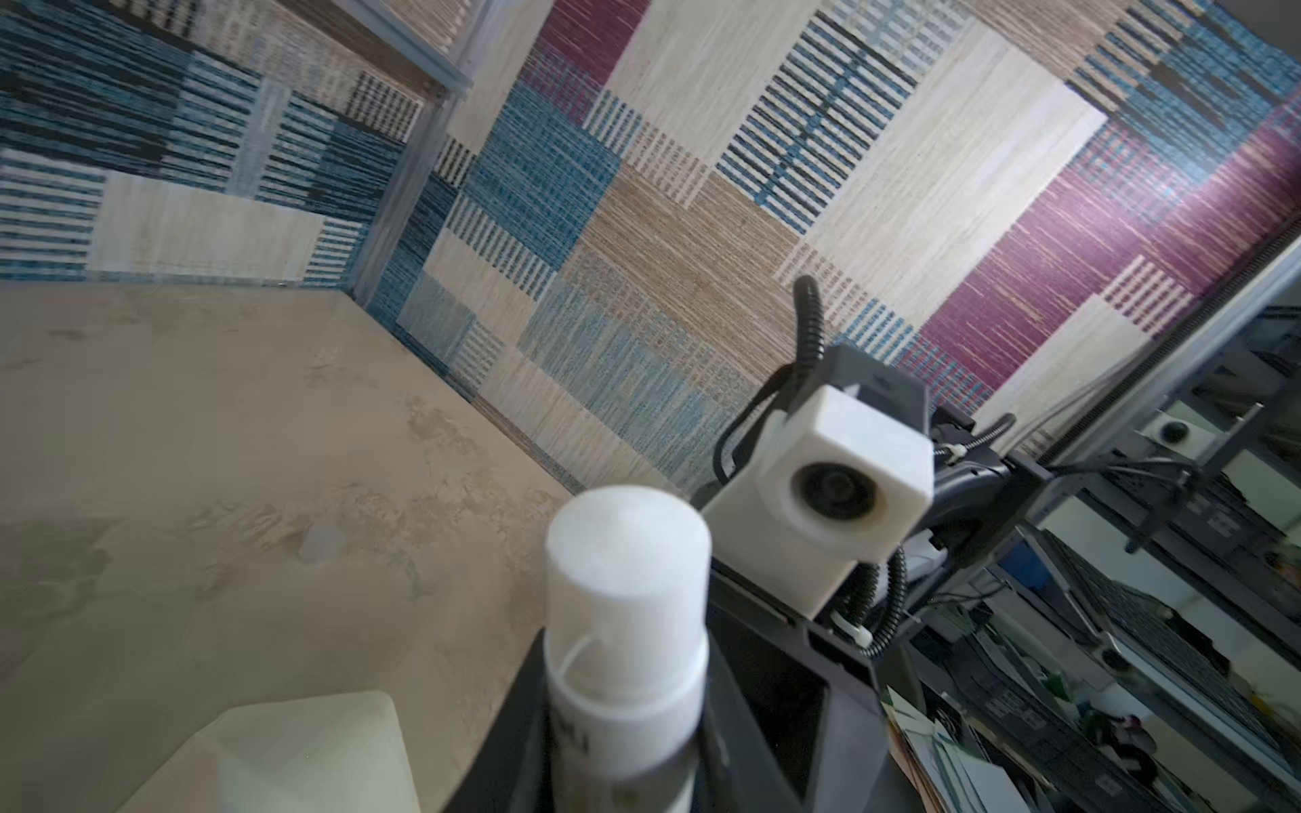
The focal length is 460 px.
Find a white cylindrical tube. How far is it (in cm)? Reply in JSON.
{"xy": [652, 611], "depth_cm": 6.1}
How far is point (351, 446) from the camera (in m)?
0.528
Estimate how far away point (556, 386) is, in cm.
78.6
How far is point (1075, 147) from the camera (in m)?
0.553
